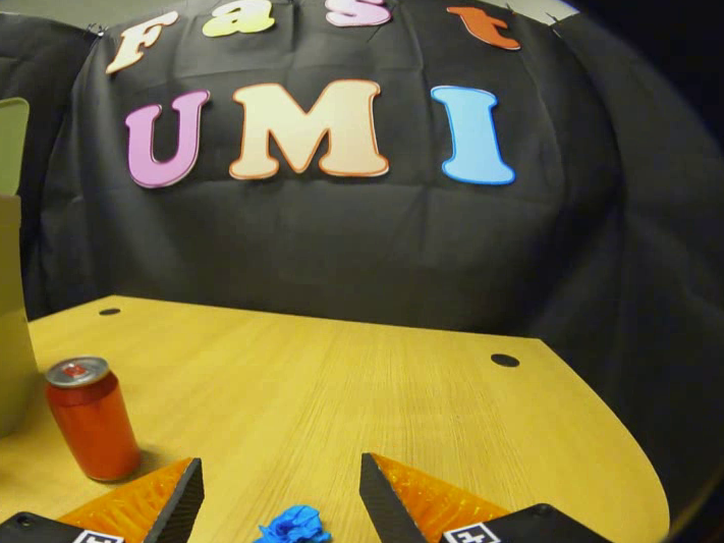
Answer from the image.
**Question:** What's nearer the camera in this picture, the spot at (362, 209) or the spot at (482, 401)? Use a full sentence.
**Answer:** In this photo, of the spot at (362, 209) and the spot at (482, 401), the one closer to the camera is the spot at (482, 401).

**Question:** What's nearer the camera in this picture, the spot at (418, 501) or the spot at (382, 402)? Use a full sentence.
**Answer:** In this photo, of the spot at (418, 501) and the spot at (382, 402), the one closer to the camera is the spot at (418, 501).

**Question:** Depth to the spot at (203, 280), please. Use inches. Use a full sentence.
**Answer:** The z-distance from the camera to the spot at (203, 280) is 29.5 in.

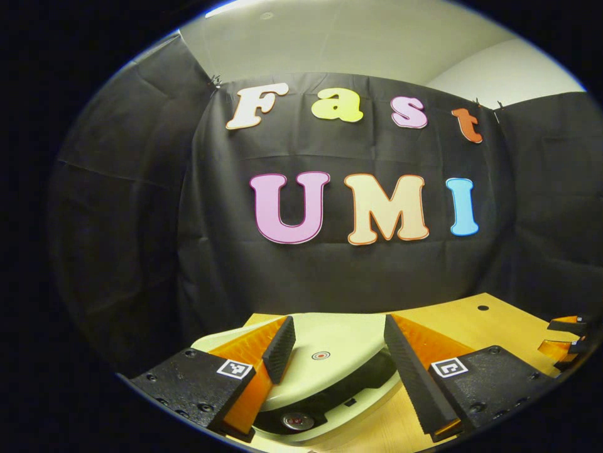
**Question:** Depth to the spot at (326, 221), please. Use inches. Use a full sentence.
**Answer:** The z-distance from the camera to the spot at (326, 221) is 28.5 in.

